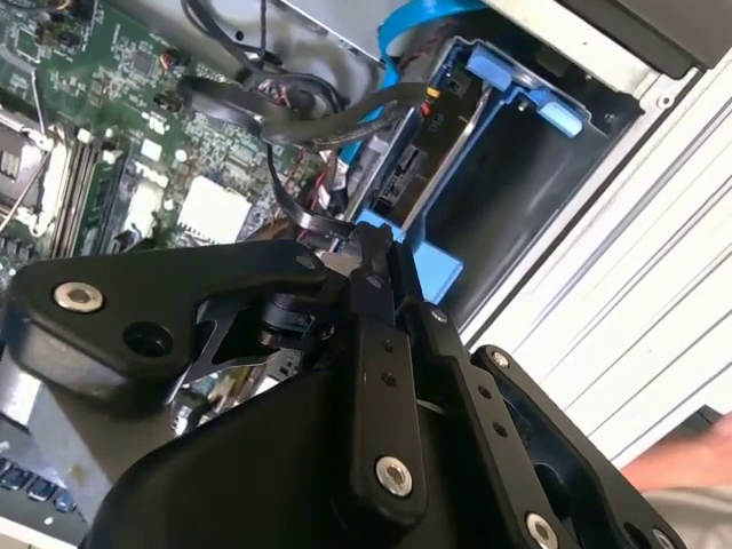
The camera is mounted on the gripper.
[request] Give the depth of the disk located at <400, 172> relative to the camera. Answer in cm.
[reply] It's about 19 cm away.
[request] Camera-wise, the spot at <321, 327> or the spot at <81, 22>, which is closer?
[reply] Closer: the spot at <321, 327>
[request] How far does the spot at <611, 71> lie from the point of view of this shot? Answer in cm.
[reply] Looks like 15 cm.
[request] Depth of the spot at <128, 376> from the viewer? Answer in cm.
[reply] 6 cm or so.
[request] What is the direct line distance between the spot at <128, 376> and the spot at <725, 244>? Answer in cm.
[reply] My estimate is 40 cm.
